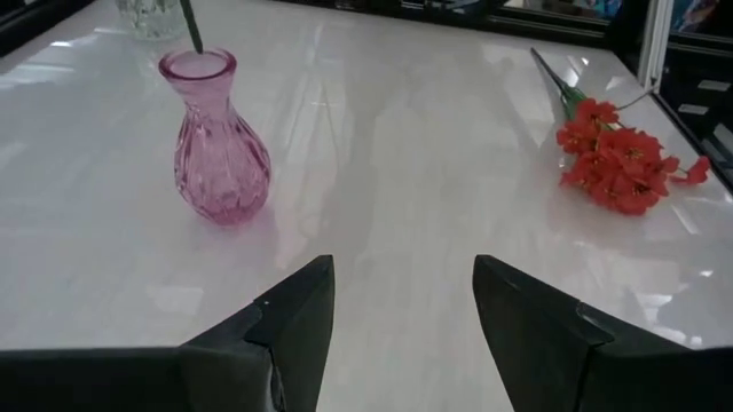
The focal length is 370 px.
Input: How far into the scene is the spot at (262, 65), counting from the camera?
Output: Estimated at 0.411 m.
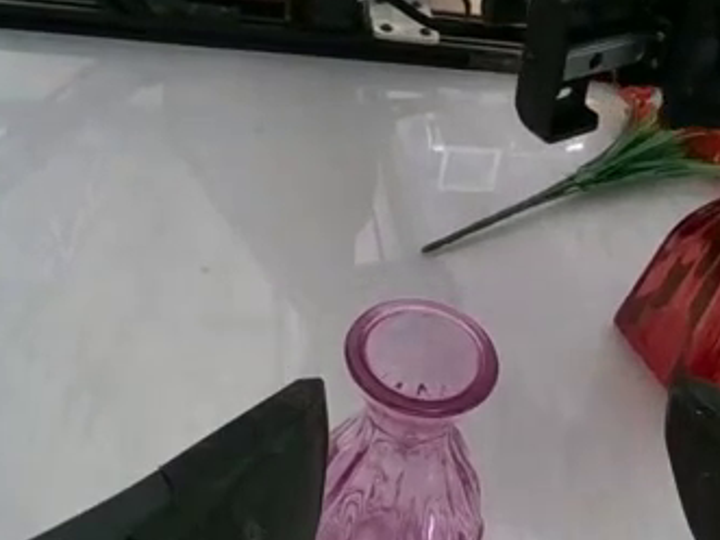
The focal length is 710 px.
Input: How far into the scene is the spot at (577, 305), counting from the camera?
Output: Estimated at 0.358 m.
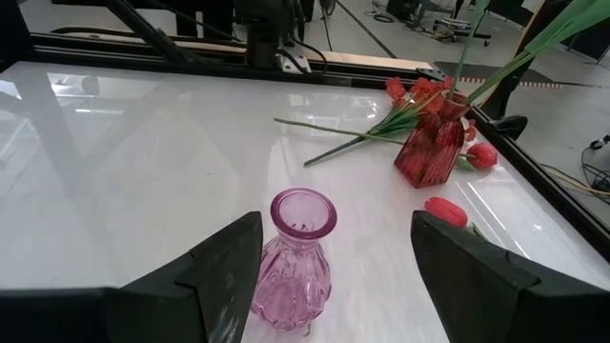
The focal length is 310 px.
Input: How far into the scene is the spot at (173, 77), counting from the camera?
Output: Estimated at 0.492 m.
